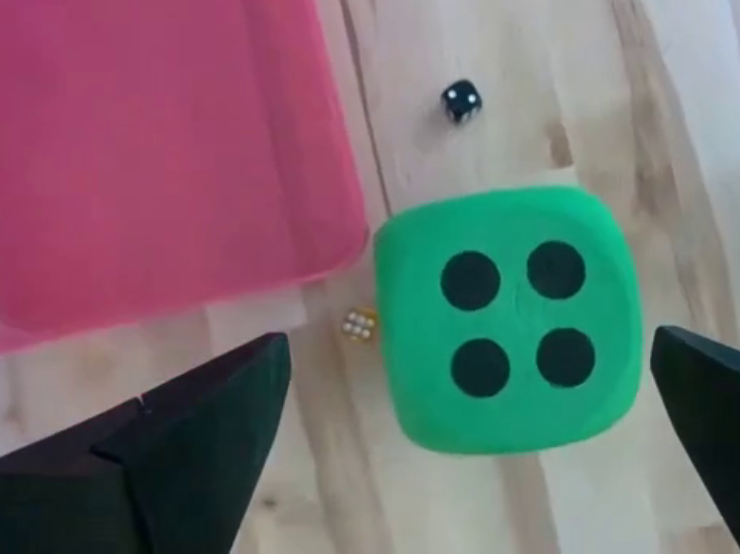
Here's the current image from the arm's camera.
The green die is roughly 0.076 meters across.
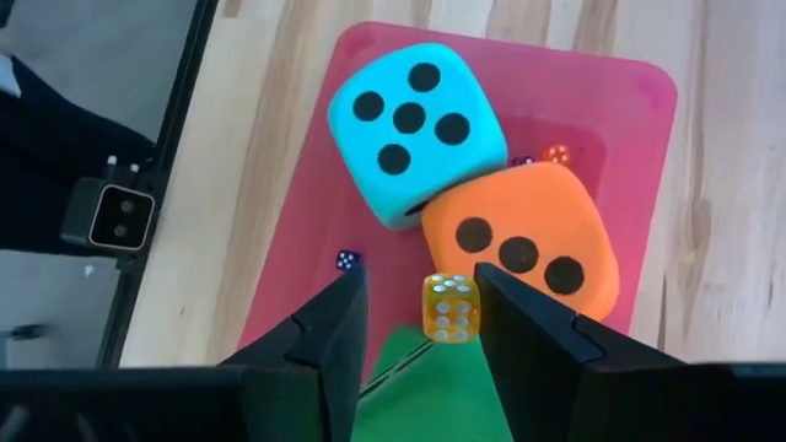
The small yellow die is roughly 0.014 meters across.
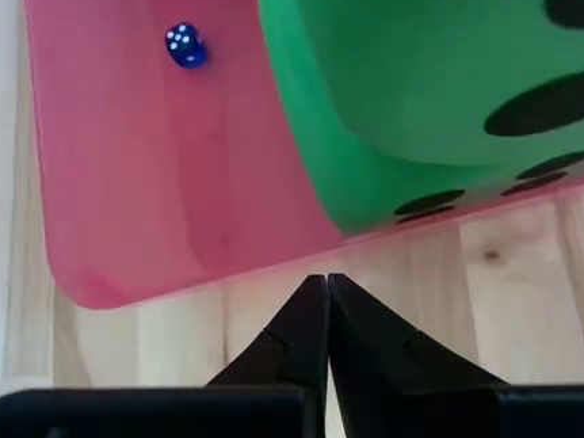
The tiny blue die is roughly 0.015 meters across.
